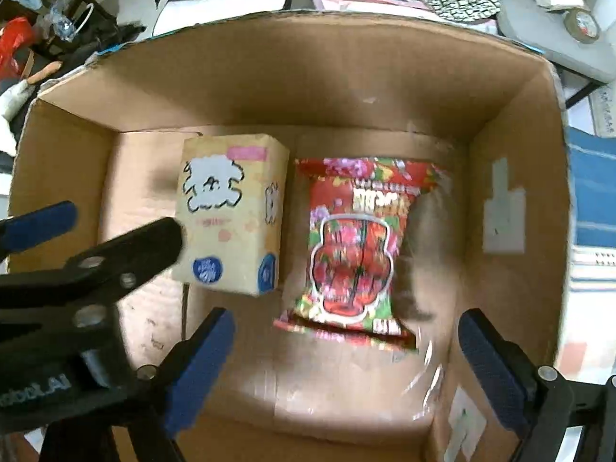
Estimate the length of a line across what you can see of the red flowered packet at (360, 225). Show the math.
Actual size ≈ 10.1 cm
Edges: (346, 334), (369, 157)
Size in the image = sqrt((369 - 346)^2 + (334 - 157)^2) = 178 px
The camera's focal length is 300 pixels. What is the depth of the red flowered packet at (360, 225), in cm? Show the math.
Depth = focal length * actual size / size in the image = 300 * 10.1 / 178 = 17.0 cm
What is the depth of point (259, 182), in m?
0.16
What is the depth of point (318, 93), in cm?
15.1
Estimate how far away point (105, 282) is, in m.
0.06
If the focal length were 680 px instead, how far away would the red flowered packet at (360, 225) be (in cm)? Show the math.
Depth = focal length * actual size / size in the image = 680 * 10.1 / 178 = 38.6 cm
